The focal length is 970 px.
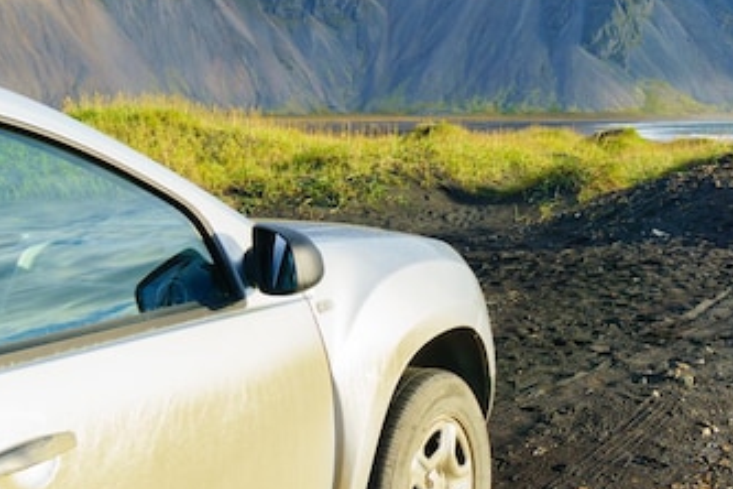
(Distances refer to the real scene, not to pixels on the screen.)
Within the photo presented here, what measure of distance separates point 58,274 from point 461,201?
1512cm

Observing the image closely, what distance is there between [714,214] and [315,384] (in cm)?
918

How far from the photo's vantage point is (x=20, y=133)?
7.16 feet

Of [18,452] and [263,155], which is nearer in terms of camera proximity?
[18,452]

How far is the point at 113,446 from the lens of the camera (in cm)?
195

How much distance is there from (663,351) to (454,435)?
146 inches

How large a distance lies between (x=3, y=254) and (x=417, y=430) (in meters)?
1.29

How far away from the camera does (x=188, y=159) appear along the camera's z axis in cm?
1848

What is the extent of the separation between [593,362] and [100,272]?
15.1 feet

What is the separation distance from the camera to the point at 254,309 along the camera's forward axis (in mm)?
2471

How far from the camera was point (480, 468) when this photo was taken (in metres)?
3.36

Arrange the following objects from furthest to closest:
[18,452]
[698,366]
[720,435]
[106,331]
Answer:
[698,366]
[720,435]
[106,331]
[18,452]

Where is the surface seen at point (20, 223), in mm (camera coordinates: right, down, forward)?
(-813, -49, 2382)

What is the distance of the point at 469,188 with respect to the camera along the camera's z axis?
17.9 metres

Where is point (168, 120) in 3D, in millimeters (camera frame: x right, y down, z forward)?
(-3968, -2508, 20090)

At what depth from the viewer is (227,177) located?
58.6ft

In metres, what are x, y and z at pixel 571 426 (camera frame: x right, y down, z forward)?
(1.11, 0.98, 5.17)

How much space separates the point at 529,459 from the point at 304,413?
2.50m

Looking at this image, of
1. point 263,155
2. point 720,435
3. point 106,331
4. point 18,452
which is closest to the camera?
point 18,452

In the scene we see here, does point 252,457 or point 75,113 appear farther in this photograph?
point 75,113

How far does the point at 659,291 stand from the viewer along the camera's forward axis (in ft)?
26.7

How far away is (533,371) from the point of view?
6.26 meters

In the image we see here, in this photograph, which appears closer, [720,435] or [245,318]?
[245,318]
